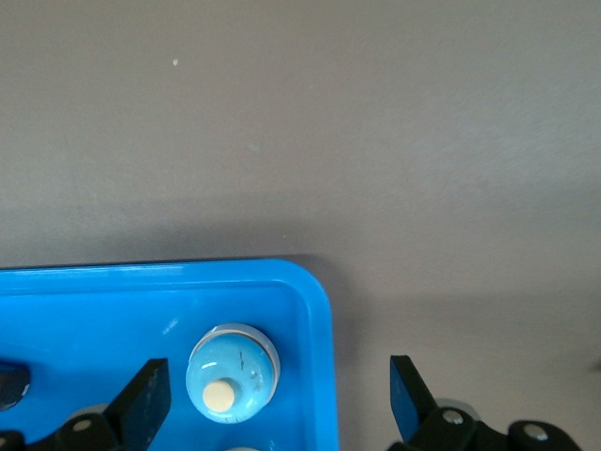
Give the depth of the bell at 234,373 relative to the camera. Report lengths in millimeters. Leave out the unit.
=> 235
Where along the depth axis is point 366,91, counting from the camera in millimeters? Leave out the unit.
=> 251
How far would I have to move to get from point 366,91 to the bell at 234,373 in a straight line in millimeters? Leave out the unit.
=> 202
